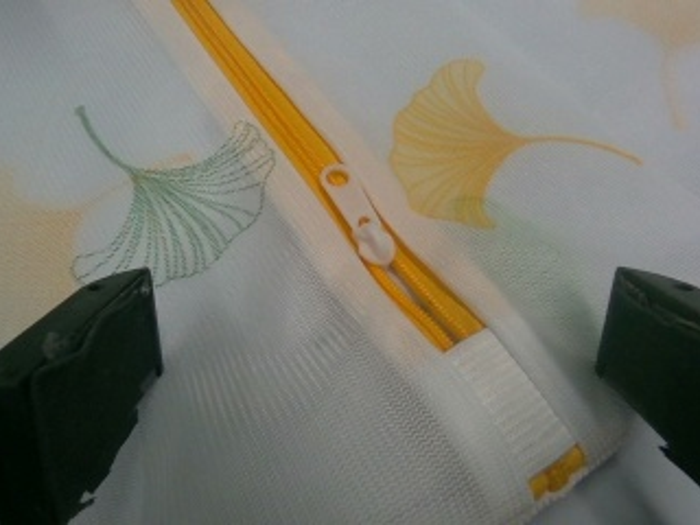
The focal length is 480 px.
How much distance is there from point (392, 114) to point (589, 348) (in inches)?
2.87

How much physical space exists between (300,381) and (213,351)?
0.064 feet

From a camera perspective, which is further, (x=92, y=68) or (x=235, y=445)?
(x=92, y=68)

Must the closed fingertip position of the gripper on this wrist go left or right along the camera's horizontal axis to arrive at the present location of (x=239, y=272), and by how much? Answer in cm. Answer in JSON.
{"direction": "left", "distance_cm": 3.0}

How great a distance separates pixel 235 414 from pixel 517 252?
68 millimetres

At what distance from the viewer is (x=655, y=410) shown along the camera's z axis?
0.072 meters

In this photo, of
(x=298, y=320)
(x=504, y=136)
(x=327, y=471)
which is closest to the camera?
(x=327, y=471)

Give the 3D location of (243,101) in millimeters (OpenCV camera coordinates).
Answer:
(-28, -43, 125)

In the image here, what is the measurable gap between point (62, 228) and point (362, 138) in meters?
0.075

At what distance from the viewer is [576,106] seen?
5.00 inches

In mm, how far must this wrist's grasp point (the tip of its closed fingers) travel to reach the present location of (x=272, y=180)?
36

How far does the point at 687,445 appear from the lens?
6.7cm

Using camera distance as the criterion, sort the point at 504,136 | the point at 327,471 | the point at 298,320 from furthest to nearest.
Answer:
the point at 504,136 > the point at 298,320 > the point at 327,471

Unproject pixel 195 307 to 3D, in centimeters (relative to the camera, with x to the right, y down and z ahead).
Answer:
(-3.3, 1.0, 10.0)

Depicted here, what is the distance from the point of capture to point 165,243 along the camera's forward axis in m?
0.107

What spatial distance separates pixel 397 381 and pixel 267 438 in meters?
0.026

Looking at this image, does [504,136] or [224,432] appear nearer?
[224,432]

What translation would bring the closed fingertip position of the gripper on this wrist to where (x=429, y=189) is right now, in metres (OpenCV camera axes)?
(0.013, -0.024, 0.001)

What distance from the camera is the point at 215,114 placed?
0.405 feet

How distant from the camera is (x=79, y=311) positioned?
0.064 metres

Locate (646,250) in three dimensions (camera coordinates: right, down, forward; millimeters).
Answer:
(66, -3, 107)

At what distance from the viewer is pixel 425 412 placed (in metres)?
0.083

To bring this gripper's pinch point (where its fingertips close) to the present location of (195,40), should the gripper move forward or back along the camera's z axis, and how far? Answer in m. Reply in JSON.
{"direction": "forward", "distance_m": 0.024}

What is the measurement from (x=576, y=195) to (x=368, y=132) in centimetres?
5.2

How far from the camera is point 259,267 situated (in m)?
0.104

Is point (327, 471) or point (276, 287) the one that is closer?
point (327, 471)

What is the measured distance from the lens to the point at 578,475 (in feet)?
0.271
